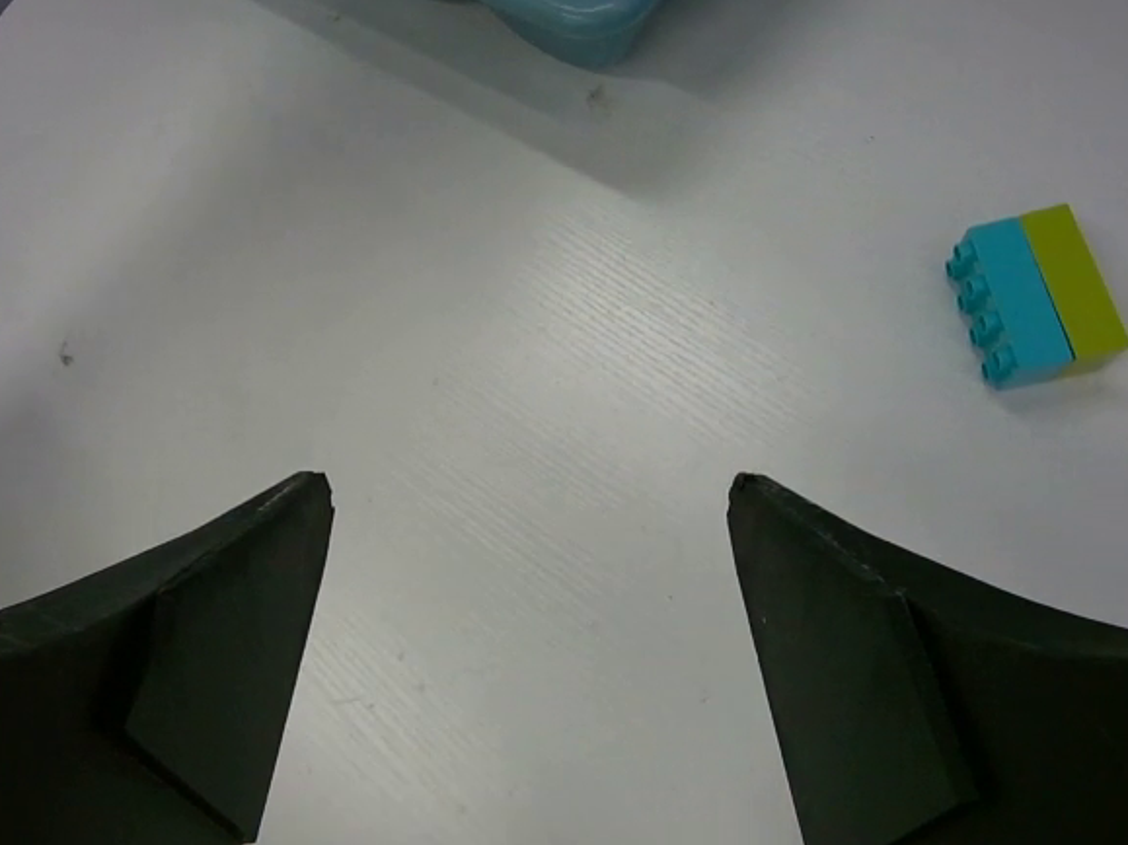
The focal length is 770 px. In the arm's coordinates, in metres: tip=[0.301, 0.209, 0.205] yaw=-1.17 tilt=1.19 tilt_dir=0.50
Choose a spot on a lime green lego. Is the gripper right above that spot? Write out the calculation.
Lime green lego: pixel (1074, 283)
Where the gripper would land: (653, 570)
Error right in the image: about 0.172 m
Error up in the image: about 0.101 m
Image right, in the arm's axes = (cos(yaw), sin(yaw)) = (cos(-1.17), sin(-1.17)) = (0.390, -0.921)
Image up, in the arm's axes = (-sin(yaw), cos(yaw)) = (0.921, 0.390)
Move = error right * image right + error up * image up = 0.172 * (0.390, -0.921) + 0.101 * (0.921, 0.390) = (0.160, -0.119) m
New position = tip + move = (0.301, 0.209) + (0.160, -0.119) = (0.461, 0.090) m
Distance to move = sqrt(0.160^2 + (-0.119)^2) = 0.199 m
Lined up (within 0.02 m)? 0.199 >= 0.02, so no
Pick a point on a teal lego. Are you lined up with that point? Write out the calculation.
Teal lego: pixel (1006, 302)
Where the gripper would land: (653, 570)
Error right in the image: about 0.148 m
Error up in the image: about 0.096 m
Image right, in the arm's axes = (cos(yaw), sin(yaw)) = (cos(-1.17), sin(-1.17)) = (0.390, -0.921)
Image up, in the arm's axes = (-sin(yaw), cos(yaw)) = (0.921, 0.390)
Move = error right * image right + error up * image up = 0.148 * (0.390, -0.921) + 0.096 * (0.921, 0.390) = (0.146, -0.099) m
New position = tip + move = (0.301, 0.209) + (0.146, -0.099) = (0.447, 0.110) m
Distance to move = sqrt(0.146^2 + (-0.099)^2) = 0.176 m
Lined up (within 0.02 m)? 0.176 >= 0.02, so no
